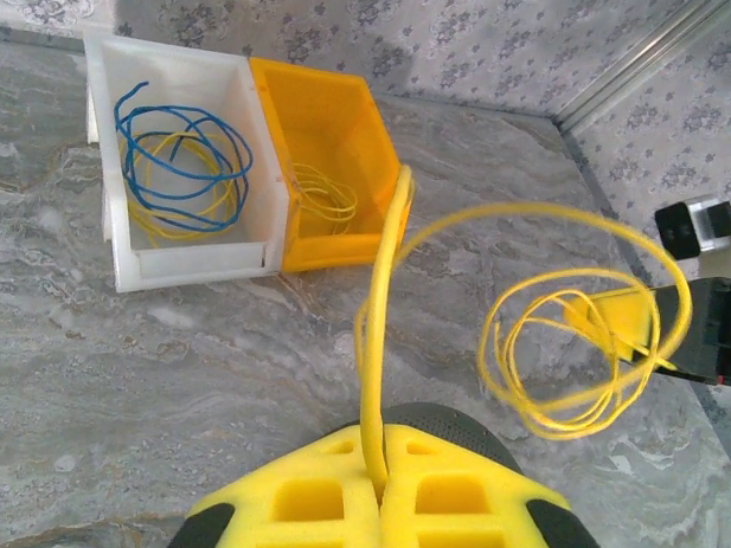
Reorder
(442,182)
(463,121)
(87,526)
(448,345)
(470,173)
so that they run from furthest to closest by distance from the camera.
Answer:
(463,121)
(470,173)
(442,182)
(448,345)
(87,526)

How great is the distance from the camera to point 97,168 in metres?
0.373

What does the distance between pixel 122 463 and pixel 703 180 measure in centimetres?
82.1

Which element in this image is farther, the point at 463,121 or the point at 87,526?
the point at 463,121

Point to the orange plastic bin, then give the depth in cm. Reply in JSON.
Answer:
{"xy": [339, 247], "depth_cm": 40.5}

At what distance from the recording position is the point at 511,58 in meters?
0.650

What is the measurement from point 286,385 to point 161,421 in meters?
0.095

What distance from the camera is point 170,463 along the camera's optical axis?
0.310 metres

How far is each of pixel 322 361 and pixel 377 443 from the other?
0.327 metres

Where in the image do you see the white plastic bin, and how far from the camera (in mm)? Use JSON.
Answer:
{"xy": [185, 263], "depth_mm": 333}

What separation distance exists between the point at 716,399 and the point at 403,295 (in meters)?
0.580

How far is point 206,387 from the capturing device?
13.47 inches

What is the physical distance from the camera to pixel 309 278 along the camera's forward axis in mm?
426

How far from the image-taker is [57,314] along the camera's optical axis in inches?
12.41

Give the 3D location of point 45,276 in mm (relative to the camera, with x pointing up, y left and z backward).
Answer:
(-2, 223, -321)

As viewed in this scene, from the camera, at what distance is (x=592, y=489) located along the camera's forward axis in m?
0.483

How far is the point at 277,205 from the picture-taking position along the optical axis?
0.352 meters

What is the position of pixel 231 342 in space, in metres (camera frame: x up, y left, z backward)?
(-0.054, 0.105, -0.366)

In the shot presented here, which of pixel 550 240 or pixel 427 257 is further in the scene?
pixel 550 240
